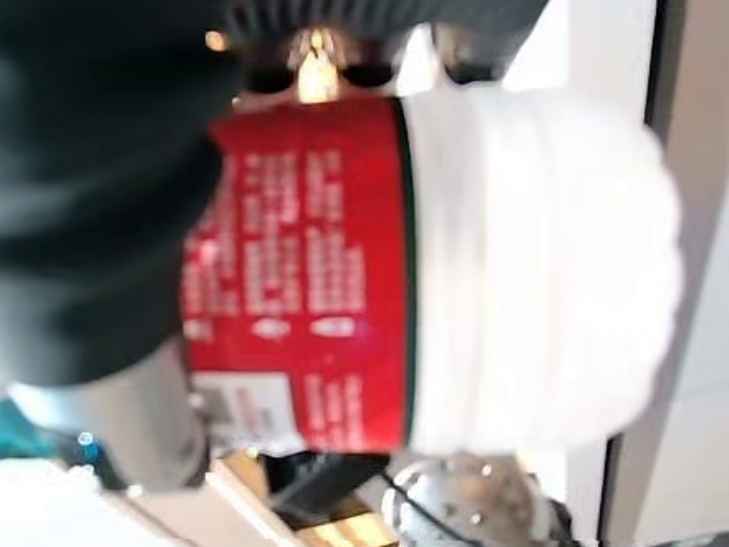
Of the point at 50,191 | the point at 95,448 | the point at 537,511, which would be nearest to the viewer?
the point at 50,191

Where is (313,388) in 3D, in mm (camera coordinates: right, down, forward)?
(-9, 21, 92)

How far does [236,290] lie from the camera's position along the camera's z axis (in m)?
0.088

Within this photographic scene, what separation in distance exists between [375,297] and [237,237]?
25mm

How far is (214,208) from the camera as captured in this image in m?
0.088

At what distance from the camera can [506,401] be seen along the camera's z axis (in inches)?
3.79

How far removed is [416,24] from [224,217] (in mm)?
42

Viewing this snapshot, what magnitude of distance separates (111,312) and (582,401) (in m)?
0.080

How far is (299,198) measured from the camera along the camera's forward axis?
89 millimetres

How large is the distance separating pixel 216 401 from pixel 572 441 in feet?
0.216

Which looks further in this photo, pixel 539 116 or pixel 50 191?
pixel 539 116

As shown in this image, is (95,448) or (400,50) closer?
(95,448)

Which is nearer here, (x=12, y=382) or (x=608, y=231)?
(x=12, y=382)

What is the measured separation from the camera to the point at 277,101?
0.340 feet

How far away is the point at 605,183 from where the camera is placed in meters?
0.093

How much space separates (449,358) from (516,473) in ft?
0.606

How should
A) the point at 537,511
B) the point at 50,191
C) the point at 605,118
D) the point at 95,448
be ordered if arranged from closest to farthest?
the point at 50,191 < the point at 95,448 < the point at 605,118 < the point at 537,511

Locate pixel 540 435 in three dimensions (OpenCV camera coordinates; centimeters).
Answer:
(3.2, 3.0, 9.9)

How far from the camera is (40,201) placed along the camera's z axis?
0.047 meters

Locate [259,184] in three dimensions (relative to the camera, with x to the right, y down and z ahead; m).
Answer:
(-0.018, -0.015, 0.089)

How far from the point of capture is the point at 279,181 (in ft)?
0.294

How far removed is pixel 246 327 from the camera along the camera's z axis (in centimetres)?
8.9
